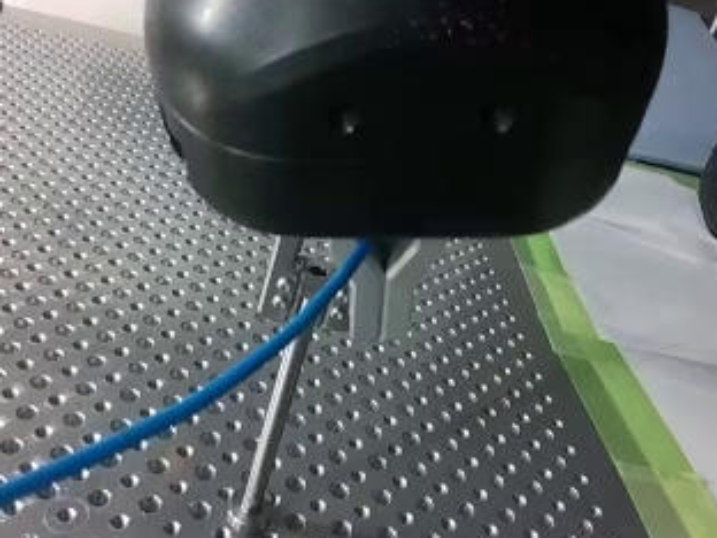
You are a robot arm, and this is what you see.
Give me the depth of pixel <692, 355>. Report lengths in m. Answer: 0.507 m
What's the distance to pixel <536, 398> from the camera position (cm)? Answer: 40.8 cm
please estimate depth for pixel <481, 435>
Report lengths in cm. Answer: 36.7 cm
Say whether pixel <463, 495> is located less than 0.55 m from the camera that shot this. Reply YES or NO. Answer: YES
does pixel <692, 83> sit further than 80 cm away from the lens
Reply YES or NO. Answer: YES
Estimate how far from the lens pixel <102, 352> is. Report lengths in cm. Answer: 34.1 cm
